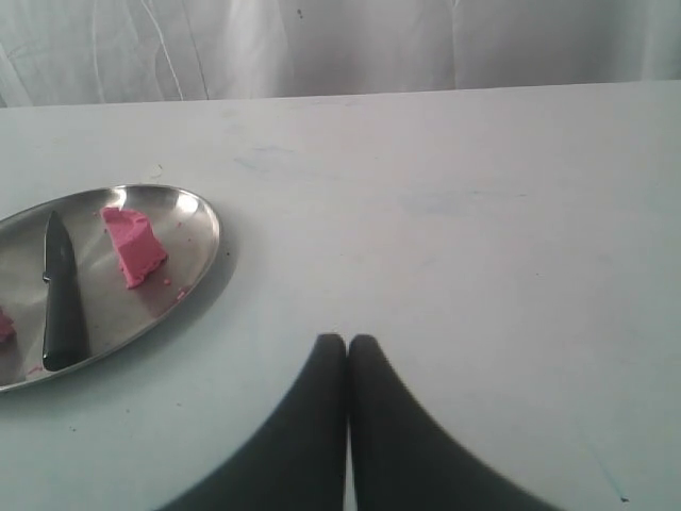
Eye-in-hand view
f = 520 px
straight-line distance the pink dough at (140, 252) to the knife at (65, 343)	9.6 centimetres.
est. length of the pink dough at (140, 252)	6.2 centimetres.
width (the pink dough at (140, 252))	3.3 centimetres.
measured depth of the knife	38.5 centimetres.
